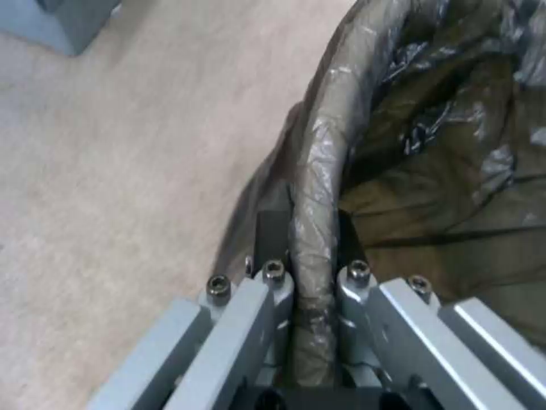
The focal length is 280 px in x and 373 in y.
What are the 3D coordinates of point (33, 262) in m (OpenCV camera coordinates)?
(-0.336, 0.060, 0.386)

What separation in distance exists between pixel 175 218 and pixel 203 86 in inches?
7.99

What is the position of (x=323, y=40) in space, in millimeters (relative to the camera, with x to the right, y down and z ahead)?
(108, -258, 574)

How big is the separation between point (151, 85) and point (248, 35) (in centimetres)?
20.8

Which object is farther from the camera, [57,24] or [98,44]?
[98,44]

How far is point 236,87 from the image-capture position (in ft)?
1.70

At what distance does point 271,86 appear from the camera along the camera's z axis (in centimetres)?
52.3

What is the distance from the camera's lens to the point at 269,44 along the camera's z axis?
0.56 metres

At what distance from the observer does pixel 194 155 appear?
460 mm

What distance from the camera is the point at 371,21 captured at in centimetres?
11.5

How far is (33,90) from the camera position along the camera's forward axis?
19.20 inches

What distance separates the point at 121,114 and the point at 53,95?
0.419ft

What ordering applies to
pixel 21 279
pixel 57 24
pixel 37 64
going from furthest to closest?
pixel 37 64 > pixel 57 24 > pixel 21 279

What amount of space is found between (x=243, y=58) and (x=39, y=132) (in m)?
0.37

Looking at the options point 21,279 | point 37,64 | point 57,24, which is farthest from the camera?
point 37,64

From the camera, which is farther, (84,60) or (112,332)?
(84,60)

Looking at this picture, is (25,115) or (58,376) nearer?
(58,376)

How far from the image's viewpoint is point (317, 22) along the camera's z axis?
59.2cm

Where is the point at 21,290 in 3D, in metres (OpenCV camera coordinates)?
(-0.341, 0.086, 0.373)

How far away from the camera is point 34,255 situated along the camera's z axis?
390 millimetres

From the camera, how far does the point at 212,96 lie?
506 mm

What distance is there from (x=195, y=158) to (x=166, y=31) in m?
0.24

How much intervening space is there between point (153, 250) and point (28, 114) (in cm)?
30.5
